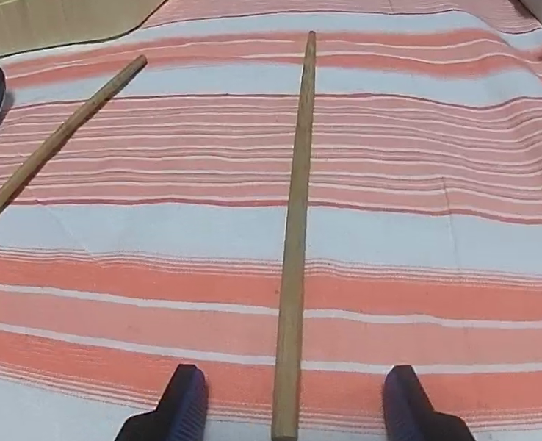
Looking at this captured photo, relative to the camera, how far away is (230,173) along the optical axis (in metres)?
0.188

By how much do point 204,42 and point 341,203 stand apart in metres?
0.170

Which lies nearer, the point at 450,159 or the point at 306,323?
the point at 306,323

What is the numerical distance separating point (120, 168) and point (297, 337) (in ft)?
0.379

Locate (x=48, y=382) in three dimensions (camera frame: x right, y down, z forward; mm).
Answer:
(-73, 51, 127)

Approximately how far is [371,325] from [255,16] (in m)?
0.251

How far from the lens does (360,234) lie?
0.524 ft

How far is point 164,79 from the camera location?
24.9 centimetres

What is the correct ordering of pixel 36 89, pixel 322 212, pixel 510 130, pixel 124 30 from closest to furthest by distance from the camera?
pixel 322 212 < pixel 510 130 < pixel 36 89 < pixel 124 30

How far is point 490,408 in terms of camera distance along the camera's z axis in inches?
4.35

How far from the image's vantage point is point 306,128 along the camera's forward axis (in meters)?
0.205

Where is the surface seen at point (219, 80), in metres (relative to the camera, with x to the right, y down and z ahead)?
(-0.029, -0.078, 0.242)

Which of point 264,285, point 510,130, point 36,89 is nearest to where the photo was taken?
point 264,285

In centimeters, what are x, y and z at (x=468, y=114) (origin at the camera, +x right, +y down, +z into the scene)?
(9.8, -5.5, 20.7)

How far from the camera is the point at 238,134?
206 millimetres

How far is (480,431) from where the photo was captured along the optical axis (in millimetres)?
107

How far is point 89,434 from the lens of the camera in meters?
0.115

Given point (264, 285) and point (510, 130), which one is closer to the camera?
point (264, 285)

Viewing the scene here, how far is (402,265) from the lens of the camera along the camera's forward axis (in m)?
0.149

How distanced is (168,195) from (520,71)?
0.208 meters

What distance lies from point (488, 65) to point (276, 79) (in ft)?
0.414

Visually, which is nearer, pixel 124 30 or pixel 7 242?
pixel 7 242

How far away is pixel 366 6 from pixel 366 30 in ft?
0.151
